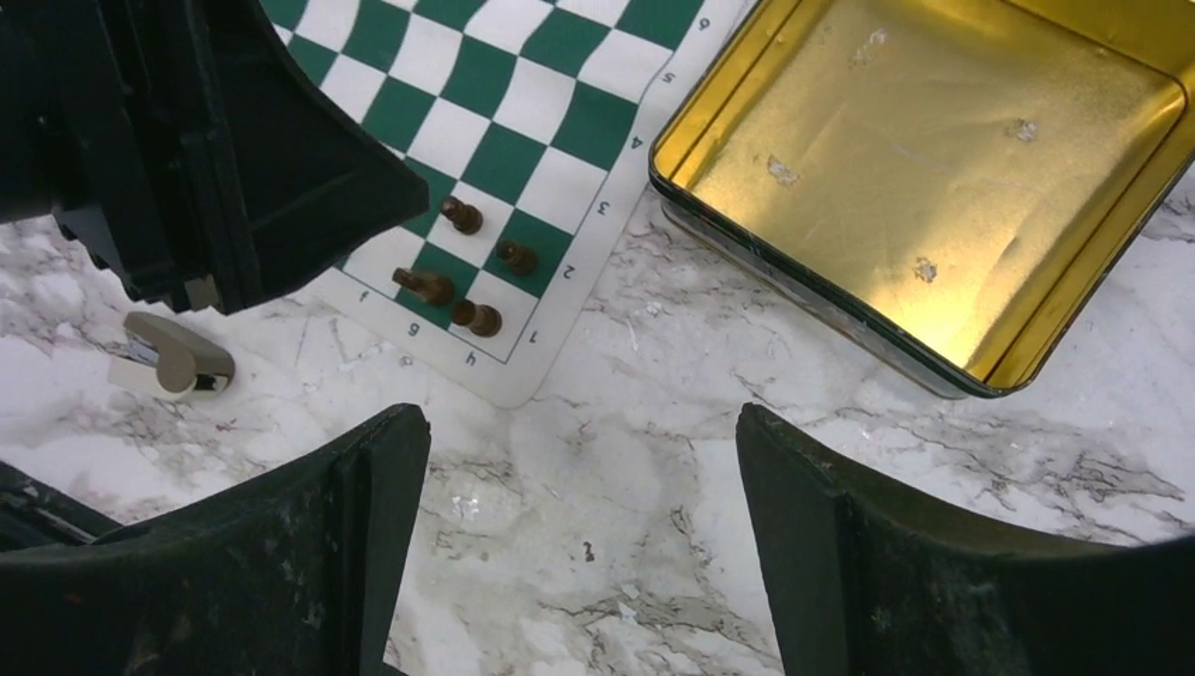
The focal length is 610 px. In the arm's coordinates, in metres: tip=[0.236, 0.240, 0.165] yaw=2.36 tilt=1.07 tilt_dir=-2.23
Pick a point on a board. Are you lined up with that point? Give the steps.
Board: pixel (516, 92)
Going straight down, the gripper lands at: (660, 436)
Error right in the picture ~ -0.071 m
Error up in the picture ~ 0.184 m
Picture right, in the arm's axes = (cos(yaw), sin(yaw)) = (cos(2.36), sin(2.36)) = (-0.710, 0.704)
Picture up, in the arm's axes = (-sin(yaw), cos(yaw)) = (-0.704, -0.710)
Move = error right * picture right + error up * picture up = -0.071 * (-0.710, 0.704) + 0.184 * (-0.704, -0.710) = (-0.079, -0.181) m
New position = tip + move = (0.236, 0.240) + (-0.079, -0.181) = (0.157, 0.059) m
Length of the move = sqrt((-0.079)**2 + (-0.181)**2) = 0.197 m
Lined up (within 0.02 m)? 0.197 >= 0.02, so no
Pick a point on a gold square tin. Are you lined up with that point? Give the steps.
Gold square tin: pixel (923, 151)
Going straight down, the gripper lands at: (660, 436)
Error right in the picture ~ 0.126 m
Error up in the picture ~ 0.128 m
Picture right, in the arm's axes = (cos(yaw), sin(yaw)) = (cos(2.36), sin(2.36)) = (-0.710, 0.704)
Picture up, in the arm's axes = (-sin(yaw), cos(yaw)) = (-0.704, -0.710)
Move = error right * picture right + error up * picture up = 0.126 * (-0.710, 0.704) + 0.128 * (-0.704, -0.710) = (-0.180, -0.002) m
New position = tip + move = (0.236, 0.240) + (-0.180, -0.002) = (0.056, 0.238) m
Length of the move = sqrt((-0.180)**2 + (-0.002)**2) = 0.180 m
Lined up (within 0.02 m)? 0.180 >= 0.02, so no
